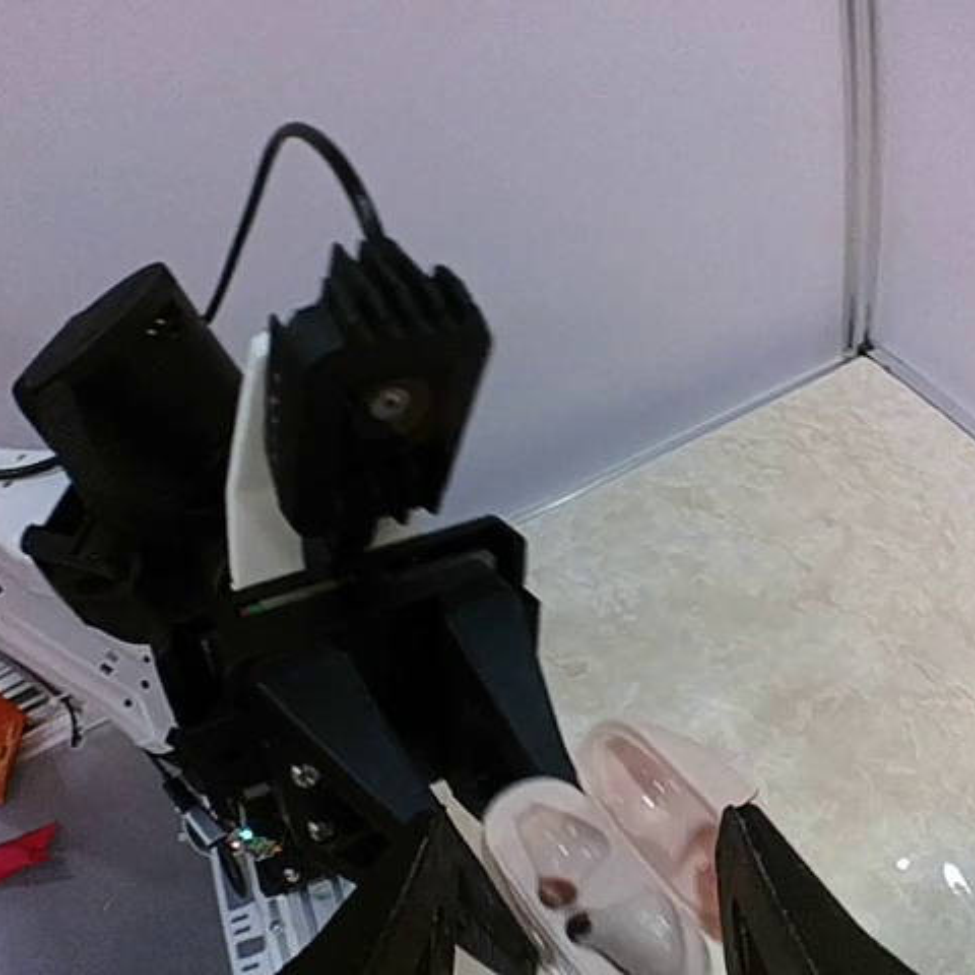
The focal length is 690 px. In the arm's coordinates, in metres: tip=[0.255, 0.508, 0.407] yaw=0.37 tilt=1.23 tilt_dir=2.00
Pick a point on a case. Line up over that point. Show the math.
Case: pixel (545, 843)
Spot straight below the gripper: (599, 860)
Offset right in the picture ≈ -0.009 m
Offset up in the picture ≈ 0.002 m
Picture right, in the arm's axes = (cos(yaw), sin(yaw)) = (cos(0.37), sin(0.37)) = (0.932, 0.362)
Picture up, in the arm's axes = (-sin(yaw), cos(yaw)) = (-0.362, 0.932)
Move = offset right × picture right + offset up × picture up = -0.009 × (0.932, 0.362) + 0.002 × (-0.362, 0.932) = (-0.009, -0.001) m
Target = tip + move = (0.255, 0.508) + (-0.009, -0.001) = (0.246, 0.507) m
Distance to move = √((-0.009)² + (-0.001)²) = 0.009 m
Lined up already (within 0.02 m)? 0.009 < 0.02, so yes
